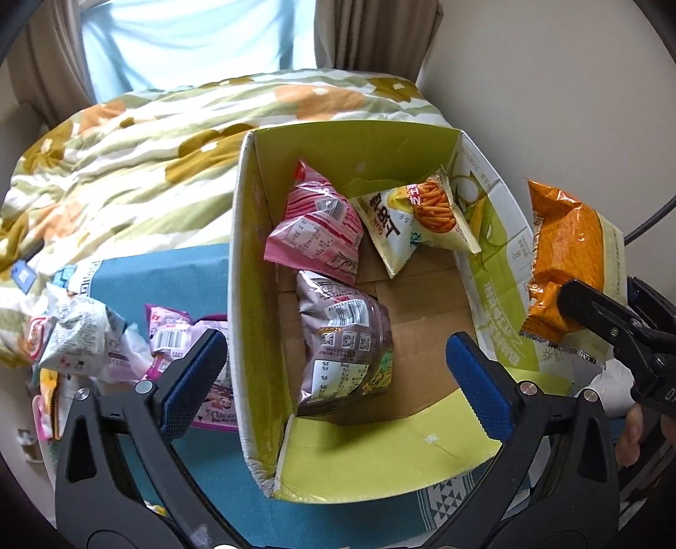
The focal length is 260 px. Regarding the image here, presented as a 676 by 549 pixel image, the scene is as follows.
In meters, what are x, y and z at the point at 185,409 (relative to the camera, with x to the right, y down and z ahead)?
(-0.055, 0.054, 0.071)

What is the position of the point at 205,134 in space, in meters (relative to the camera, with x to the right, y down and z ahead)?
(-0.409, -0.394, 0.668)

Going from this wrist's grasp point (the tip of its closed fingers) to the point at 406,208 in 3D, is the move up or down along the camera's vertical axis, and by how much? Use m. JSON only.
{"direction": "up", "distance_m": 0.089}

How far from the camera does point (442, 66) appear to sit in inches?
33.64

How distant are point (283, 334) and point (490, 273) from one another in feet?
0.799

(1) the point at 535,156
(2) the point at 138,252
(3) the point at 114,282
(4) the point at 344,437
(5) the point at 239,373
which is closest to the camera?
(5) the point at 239,373

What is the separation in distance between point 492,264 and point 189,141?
0.840 m

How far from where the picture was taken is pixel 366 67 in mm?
1027

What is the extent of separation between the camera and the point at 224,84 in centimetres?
83.7

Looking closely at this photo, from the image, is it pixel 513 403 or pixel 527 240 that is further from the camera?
pixel 527 240

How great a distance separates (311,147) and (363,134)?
0.061m

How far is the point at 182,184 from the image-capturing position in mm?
583

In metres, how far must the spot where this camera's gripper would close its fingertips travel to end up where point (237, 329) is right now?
0.058

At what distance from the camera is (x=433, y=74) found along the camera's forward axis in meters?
0.935

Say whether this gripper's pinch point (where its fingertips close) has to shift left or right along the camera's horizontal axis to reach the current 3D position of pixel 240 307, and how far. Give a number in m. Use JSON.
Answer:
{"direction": "left", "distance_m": 0.059}

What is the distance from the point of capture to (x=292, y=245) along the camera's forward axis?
0.227 metres

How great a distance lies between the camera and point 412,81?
3.576 ft

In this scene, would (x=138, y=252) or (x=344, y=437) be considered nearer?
(x=344, y=437)

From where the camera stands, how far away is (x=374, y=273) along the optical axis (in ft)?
1.039

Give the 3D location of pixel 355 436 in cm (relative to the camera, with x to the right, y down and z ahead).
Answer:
(1.7, 16.4, 20.2)

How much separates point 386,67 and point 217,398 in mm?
1428

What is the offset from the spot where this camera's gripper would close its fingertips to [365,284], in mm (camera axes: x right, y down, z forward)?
(33, -6, 180)

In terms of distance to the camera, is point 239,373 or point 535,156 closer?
point 239,373

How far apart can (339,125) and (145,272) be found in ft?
1.032

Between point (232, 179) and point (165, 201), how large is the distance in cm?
19.6

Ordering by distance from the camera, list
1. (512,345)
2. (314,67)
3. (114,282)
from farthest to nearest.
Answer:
(314,67), (114,282), (512,345)

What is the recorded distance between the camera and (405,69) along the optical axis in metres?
1.032
